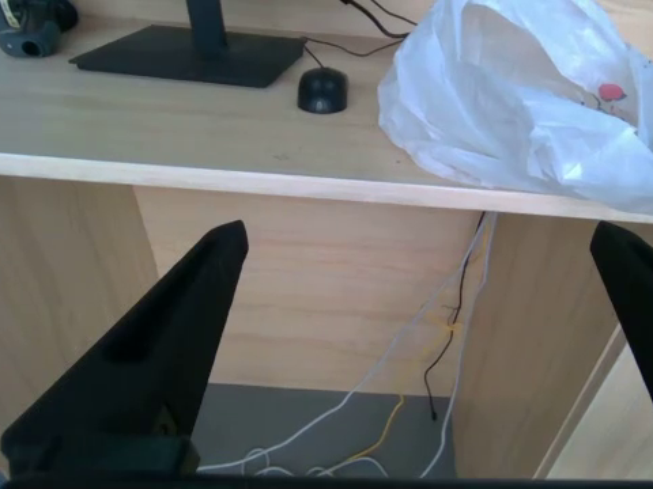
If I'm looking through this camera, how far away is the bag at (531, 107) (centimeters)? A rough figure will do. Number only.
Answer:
26
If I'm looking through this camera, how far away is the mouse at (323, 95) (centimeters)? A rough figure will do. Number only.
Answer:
45
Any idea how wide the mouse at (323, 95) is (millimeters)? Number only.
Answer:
49
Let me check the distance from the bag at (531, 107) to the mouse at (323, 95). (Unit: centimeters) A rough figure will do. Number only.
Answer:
25
